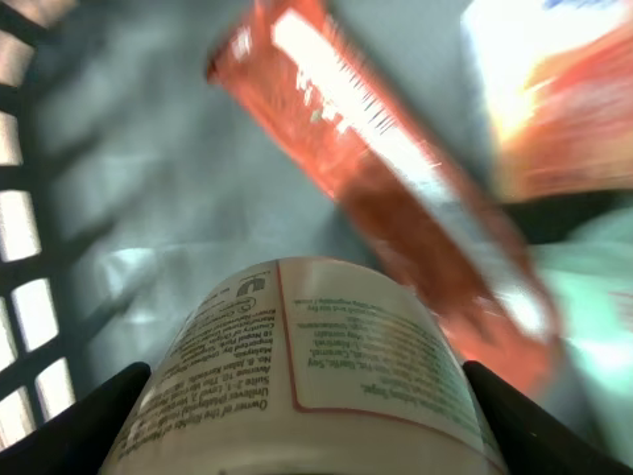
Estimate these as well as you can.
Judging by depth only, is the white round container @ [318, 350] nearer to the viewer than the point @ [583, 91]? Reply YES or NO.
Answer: YES
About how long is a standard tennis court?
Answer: A standard tennis court is about 23.77 metres (78 feet) long.
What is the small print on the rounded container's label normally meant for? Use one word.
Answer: Information
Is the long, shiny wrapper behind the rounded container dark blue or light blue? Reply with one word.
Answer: Red-orange
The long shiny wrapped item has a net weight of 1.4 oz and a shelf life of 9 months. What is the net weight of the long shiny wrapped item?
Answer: Its net weight is 1.4 oz.
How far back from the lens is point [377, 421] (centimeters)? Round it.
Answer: 6 centimetres
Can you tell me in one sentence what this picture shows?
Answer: A pale, rounded container with printed text is held close to the camera above a dark surface with a few blurry packaged items on it and a black grid of openings at the left.
